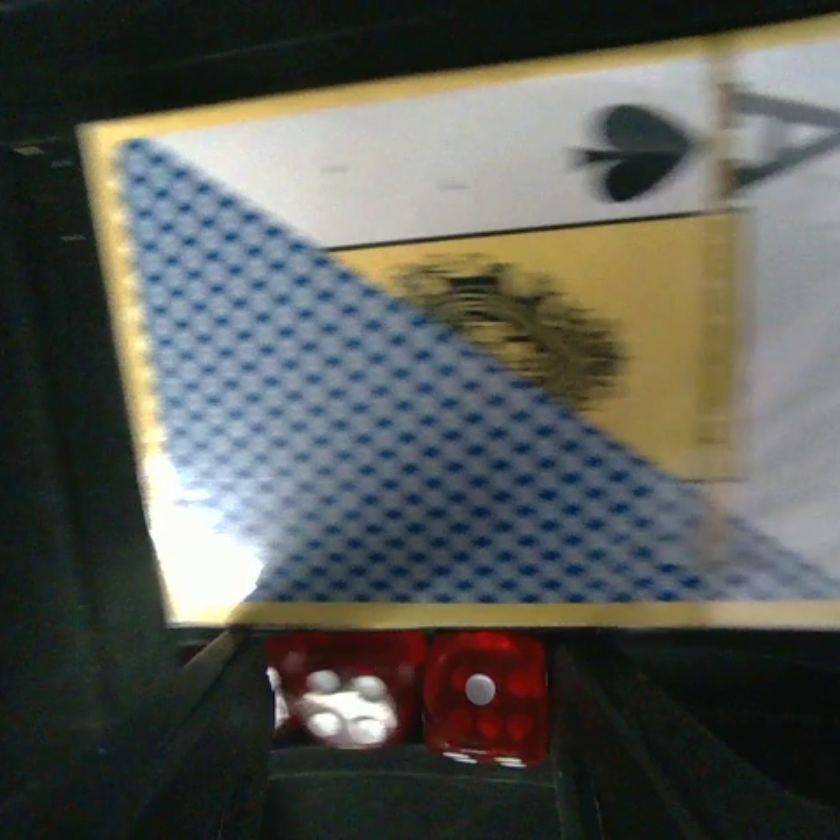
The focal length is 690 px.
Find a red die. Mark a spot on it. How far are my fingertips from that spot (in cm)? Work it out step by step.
Where the fingertips would meet: pixel (409, 662), depth ≈ 9.5 cm
Red die: pixel (489, 678), depth ≈ 9.4 cm
Forward = object depth - fingertip depth = 9.4 - 9.5 = -0.1 cm
Right of the fingertips ≈ 1.1 cm
Down from the fingertips ≈ 0.2 cm
Total distance = sqrt(forward^2 + right^2 + down^2) = sqrt((-0.1)^2 + 1.1^2 + 0.2^2) = 1.1 cm
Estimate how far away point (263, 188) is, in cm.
7.9
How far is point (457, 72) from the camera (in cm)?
7.2
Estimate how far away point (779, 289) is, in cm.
7.0
